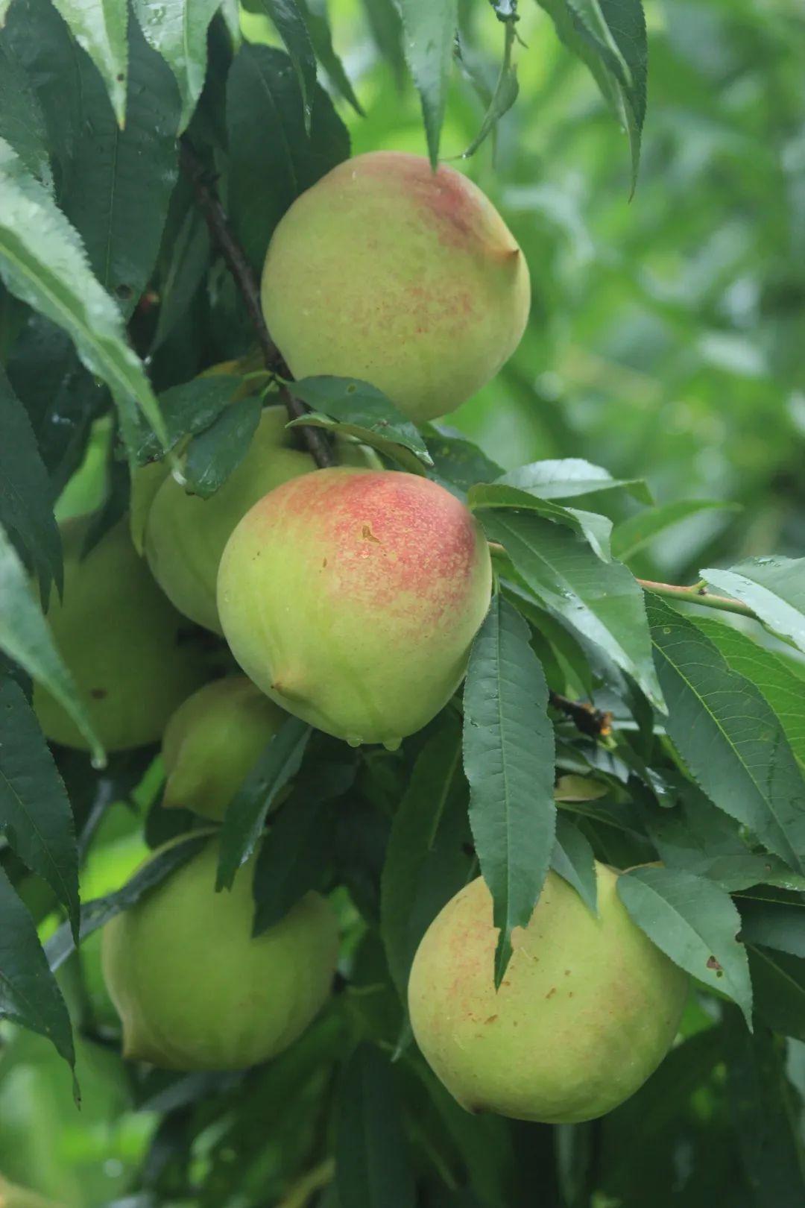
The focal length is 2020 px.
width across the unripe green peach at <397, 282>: 7.6 centimeters
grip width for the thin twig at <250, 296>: 0.5 centimeters
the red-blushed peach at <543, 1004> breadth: 6.9 centimeters
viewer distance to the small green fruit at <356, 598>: 49.7 centimeters
